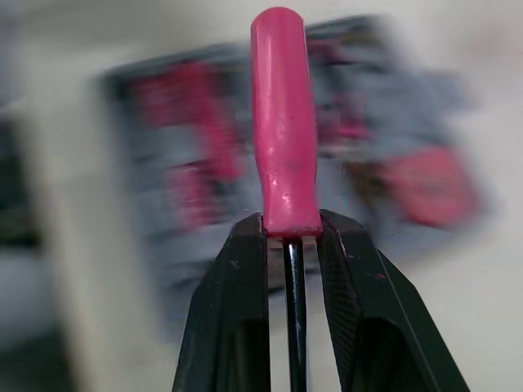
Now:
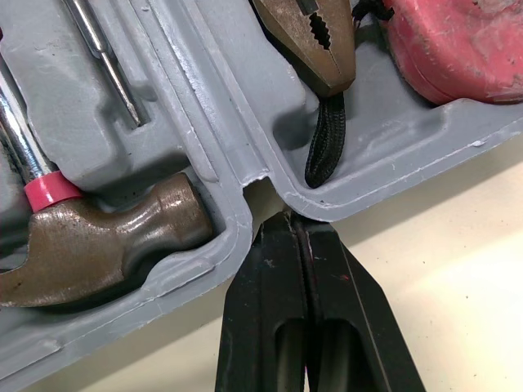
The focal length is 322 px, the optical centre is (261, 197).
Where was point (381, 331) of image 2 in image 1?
on the gripper
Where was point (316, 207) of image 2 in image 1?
moved
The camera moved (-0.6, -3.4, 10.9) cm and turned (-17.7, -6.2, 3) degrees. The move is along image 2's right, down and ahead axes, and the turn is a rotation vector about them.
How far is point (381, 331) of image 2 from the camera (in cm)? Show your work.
Same point in image 1: it moves with the camera, so can't triangulate
Estimated depth ≈ 5.6 cm
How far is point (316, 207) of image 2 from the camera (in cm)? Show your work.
Same point in image 1: it moved, so can't triangulate
Estimated depth ≈ 7.9 cm
